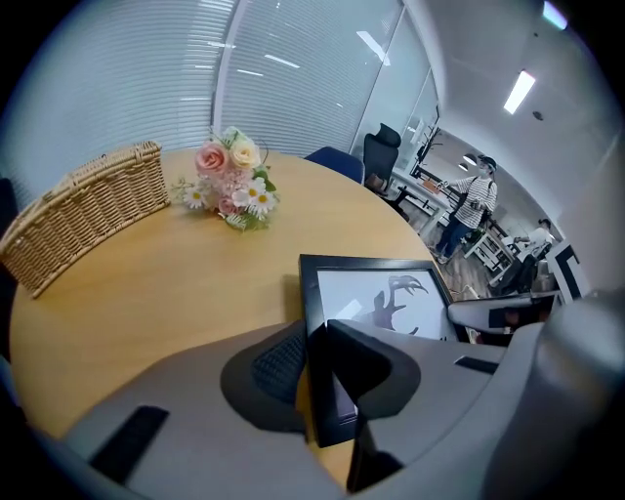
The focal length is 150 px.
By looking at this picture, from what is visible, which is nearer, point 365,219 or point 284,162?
point 365,219

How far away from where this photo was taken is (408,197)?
3.44 meters

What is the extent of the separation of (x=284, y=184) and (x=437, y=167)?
4.79 meters

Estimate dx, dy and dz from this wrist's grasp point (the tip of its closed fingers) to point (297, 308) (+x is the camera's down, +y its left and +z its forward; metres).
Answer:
(0.003, 0.023, 0.027)

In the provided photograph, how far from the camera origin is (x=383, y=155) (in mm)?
1188

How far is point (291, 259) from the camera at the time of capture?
0.18 meters

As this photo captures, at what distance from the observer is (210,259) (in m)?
0.15

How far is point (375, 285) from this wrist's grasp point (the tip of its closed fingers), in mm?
63

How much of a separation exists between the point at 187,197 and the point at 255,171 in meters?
0.11

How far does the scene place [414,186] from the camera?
4.288ft

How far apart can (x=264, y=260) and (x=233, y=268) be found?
0.115 ft

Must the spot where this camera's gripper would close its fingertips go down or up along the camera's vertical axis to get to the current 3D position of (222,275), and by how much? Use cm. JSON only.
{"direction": "up", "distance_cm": 2.6}

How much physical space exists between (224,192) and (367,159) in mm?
1352

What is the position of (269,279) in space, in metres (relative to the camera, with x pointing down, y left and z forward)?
(0.032, 0.047, 0.151)

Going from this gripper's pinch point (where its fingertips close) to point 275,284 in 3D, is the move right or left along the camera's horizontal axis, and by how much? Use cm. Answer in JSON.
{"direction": "left", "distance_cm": 4.7}

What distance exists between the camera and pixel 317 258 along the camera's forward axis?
137mm

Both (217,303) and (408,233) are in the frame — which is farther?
(408,233)

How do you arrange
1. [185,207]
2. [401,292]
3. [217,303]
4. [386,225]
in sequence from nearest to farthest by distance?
1. [217,303]
2. [401,292]
3. [185,207]
4. [386,225]

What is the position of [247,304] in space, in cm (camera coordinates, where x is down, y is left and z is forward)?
(5.1, 6.1, 12.6)

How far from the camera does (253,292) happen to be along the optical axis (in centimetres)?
13.6

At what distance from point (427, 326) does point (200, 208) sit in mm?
348

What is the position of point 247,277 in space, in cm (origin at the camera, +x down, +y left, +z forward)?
(2.9, 6.8, 14.5)

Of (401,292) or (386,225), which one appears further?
(386,225)

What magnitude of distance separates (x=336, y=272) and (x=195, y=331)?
13.5cm

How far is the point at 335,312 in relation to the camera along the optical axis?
119 millimetres

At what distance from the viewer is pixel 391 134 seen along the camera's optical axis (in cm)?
106.5

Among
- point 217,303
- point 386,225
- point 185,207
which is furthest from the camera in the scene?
point 386,225
